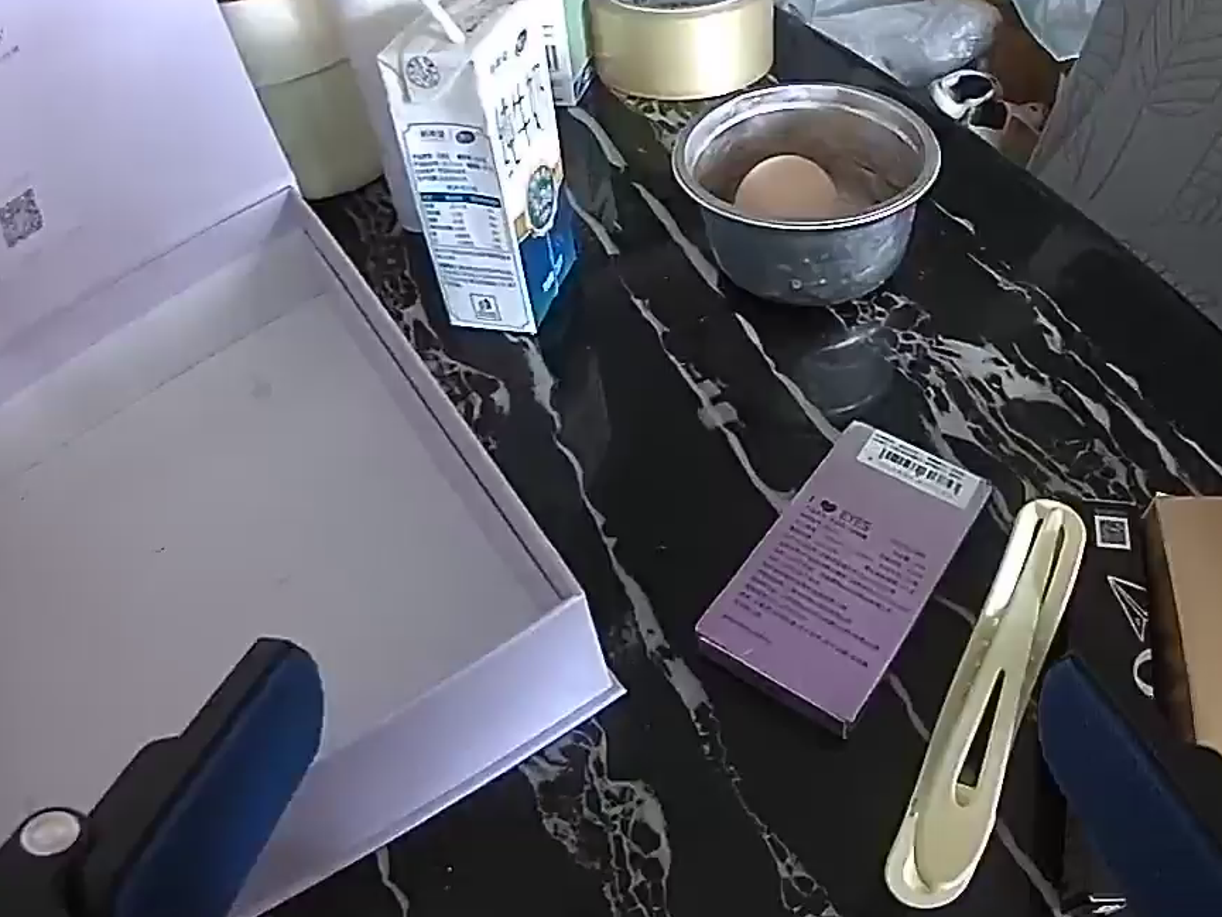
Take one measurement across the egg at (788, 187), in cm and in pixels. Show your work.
Real size: about 3.9 cm
Endpoints: (736, 187), (837, 187)
Size in the image = 837 - 736 = 101 px
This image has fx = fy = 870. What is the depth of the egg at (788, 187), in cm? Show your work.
Distance from the camera = focal length * real size / size in the image = 870 * 3.9 / 101 = 33.6 cm
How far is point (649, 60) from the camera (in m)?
0.43
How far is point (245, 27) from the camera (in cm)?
31.7
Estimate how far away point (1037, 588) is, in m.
0.21
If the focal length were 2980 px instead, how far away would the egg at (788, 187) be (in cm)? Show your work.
Distance from the camera = focal length * real size / size in the image = 2980 * 3.9 / 101 = 115.1 cm
